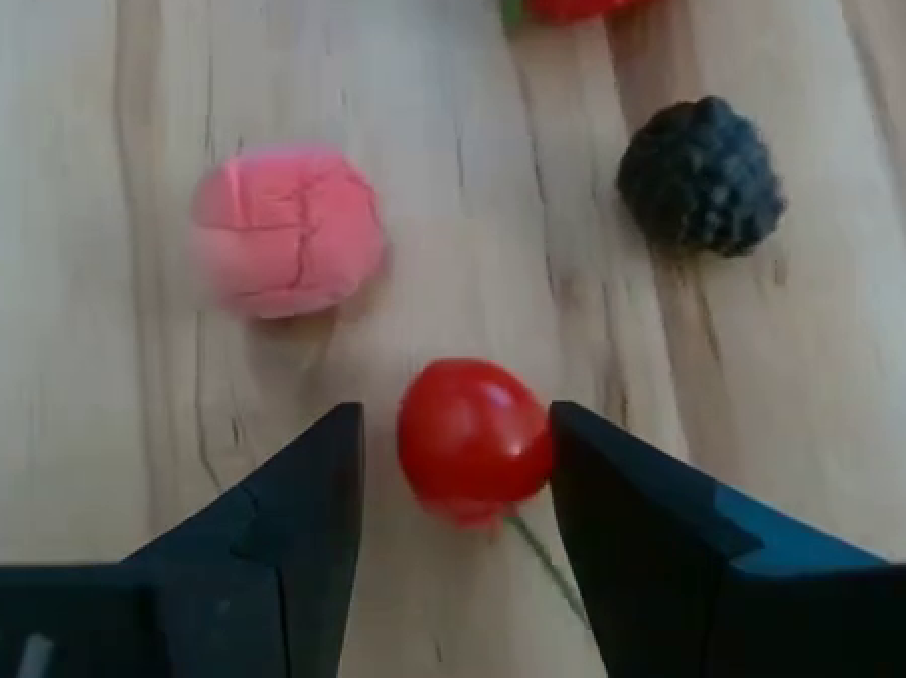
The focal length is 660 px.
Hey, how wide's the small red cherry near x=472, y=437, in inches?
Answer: Something like 0.9 in.
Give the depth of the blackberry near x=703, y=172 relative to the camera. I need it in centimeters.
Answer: 10.2 cm, roughly.
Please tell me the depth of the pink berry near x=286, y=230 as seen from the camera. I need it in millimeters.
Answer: That's 100 mm.
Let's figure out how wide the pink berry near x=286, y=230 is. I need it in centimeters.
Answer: Best guess: 2.9 cm.
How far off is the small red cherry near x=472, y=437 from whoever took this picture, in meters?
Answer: About 0.096 m from the camera.
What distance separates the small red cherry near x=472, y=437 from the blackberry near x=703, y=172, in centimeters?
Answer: I'd say 5.5 cm.
